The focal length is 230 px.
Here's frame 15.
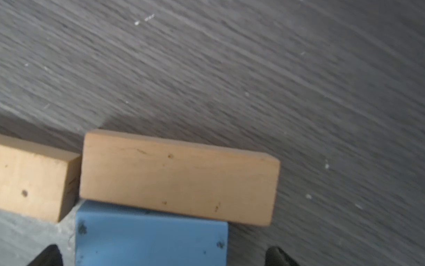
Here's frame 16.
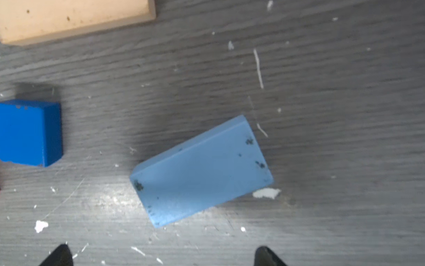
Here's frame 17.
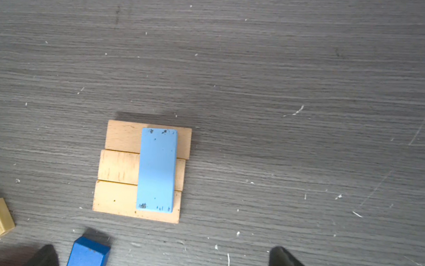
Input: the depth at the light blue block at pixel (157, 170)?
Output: Roughly 7.0 in
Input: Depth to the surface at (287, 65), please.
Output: Roughly 8.7 in
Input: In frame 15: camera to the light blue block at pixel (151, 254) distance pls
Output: Roughly 3.5 in
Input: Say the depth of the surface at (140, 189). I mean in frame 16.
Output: Roughly 4.3 in
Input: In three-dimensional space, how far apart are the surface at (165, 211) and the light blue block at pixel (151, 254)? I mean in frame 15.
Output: Roughly 0.6 in
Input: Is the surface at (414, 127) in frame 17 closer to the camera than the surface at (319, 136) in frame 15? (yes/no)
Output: No
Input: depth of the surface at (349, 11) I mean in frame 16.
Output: Roughly 4.0 in
